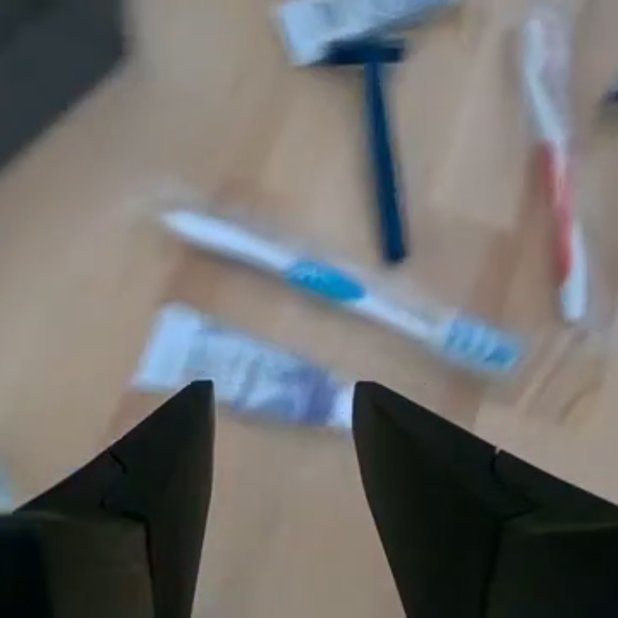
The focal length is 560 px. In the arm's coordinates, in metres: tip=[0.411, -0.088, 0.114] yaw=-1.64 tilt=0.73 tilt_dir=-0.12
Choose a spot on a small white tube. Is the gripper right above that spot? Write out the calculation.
Small white tube: pixel (241, 373)
Going straight down, the gripper lands at: (250, 473)
Error right in the picture ≈ -0.004 m
Error up in the picture ≈ 0.039 m
Picture right, in the arm's axes = (cos(yaw), sin(yaw)) = (cos(-1.64), sin(-1.64)) = (-0.069, -0.998)
Picture up, in the arm's axes = (-sin(yaw), cos(yaw)) = (0.998, -0.069)
Move = error right * picture right + error up * picture up = -0.004 * (-0.069, -0.998) + 0.039 * (0.998, -0.069) = (0.039, 0.001) m
Goal = tip + move = (0.411, -0.088) + (0.039, 0.001) = (0.450, -0.087) m
Distance to move = sqrt(0.039^2 + 0.001^2) = 0.039 m
Lined up (within 0.02 m)? 0.039 >= 0.02, so no
